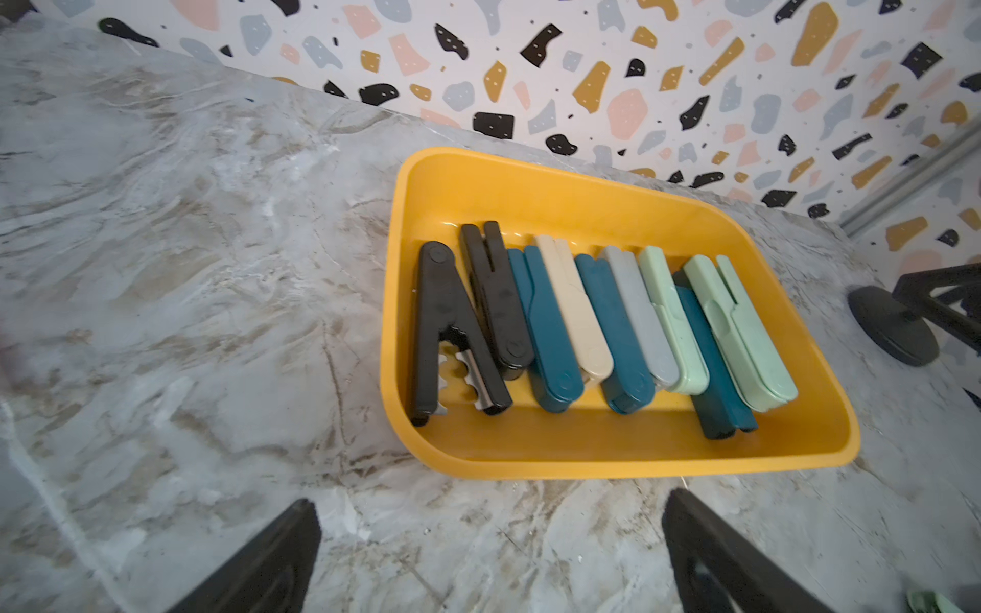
[INFO] the yellow box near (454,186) offset from gripper (L/R) (mm): 26 to the left
[INFO] the yellow box forward separation from the fingertips along the gripper's axis (mm): 252
